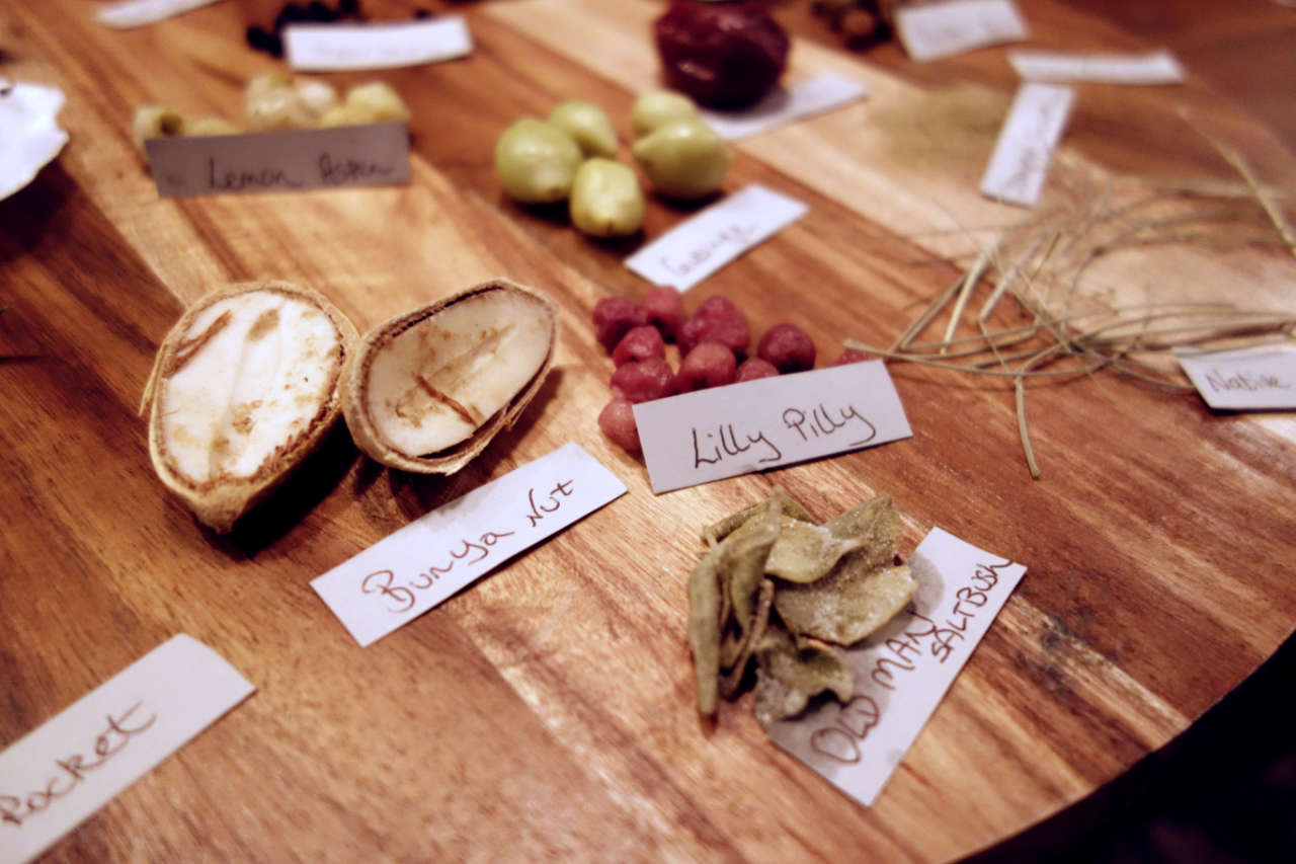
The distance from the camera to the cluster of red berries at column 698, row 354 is 18 cm.
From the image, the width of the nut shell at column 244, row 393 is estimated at 3 cm.
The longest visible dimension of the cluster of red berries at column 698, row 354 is 5 cm.
